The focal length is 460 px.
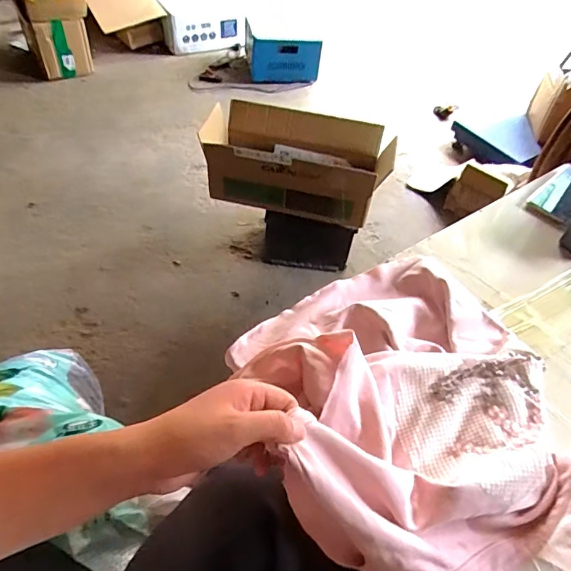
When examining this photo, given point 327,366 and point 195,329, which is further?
point 195,329

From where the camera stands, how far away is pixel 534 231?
2.470 ft

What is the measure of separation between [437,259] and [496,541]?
0.36 meters

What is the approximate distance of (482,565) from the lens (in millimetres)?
416

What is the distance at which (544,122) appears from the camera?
1356 mm

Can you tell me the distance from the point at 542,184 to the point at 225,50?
57.53 inches

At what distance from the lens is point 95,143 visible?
1572 mm

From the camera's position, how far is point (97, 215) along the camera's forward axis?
1.37 meters

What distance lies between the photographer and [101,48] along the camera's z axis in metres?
1.87

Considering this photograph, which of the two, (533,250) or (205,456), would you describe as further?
(533,250)

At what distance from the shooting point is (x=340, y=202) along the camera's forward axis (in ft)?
3.40

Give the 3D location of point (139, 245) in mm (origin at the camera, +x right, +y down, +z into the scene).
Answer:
(-404, -111, 1277)

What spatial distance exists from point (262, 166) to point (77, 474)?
0.80 meters

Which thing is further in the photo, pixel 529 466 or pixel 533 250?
pixel 533 250

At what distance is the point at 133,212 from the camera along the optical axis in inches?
53.03

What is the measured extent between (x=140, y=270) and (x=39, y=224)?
13.92 inches

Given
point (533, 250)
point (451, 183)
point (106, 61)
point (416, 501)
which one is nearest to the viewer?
point (416, 501)

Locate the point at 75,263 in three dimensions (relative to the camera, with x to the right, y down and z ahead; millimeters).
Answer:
(-559, -58, 1232)

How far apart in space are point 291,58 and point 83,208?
2.897ft

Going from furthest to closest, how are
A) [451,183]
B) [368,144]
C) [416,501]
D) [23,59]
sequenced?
[23,59]
[451,183]
[368,144]
[416,501]

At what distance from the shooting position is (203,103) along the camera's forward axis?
1.74m

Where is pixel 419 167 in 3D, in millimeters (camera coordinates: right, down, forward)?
(426, -375, 1469)

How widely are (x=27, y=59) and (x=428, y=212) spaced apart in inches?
60.61
